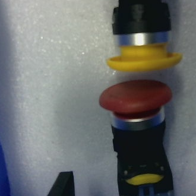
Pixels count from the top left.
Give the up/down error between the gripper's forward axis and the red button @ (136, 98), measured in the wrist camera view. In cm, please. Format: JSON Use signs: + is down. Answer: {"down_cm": -5.1}
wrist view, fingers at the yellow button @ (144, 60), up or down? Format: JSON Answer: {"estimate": "up"}
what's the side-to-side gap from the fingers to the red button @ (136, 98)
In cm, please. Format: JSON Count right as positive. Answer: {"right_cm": -0.9}
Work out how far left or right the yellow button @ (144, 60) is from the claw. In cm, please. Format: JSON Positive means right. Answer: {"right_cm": -0.5}
